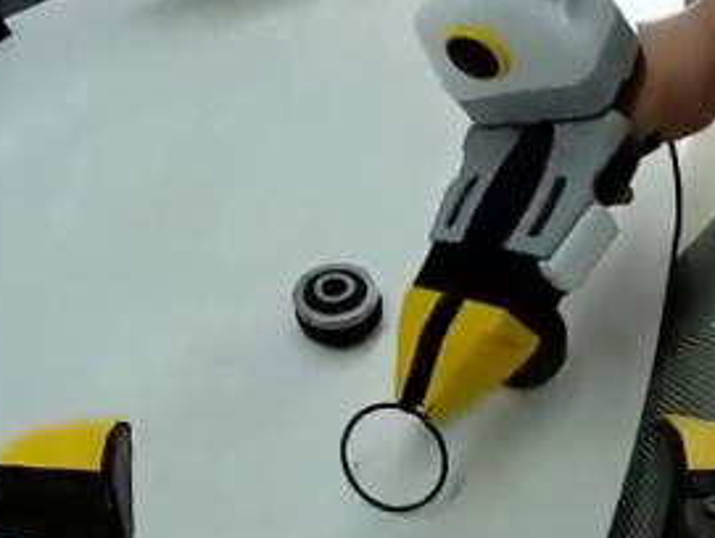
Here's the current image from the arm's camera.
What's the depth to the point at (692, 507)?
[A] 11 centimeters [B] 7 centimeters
B
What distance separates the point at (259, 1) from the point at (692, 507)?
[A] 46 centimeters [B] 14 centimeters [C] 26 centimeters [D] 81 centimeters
D
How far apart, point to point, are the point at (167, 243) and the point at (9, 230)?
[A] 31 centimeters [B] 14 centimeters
B
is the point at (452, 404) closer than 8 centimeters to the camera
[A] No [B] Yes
A
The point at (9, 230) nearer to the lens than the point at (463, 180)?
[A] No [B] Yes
A
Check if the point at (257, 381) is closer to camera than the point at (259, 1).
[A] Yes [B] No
A
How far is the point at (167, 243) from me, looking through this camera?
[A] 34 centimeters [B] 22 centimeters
A
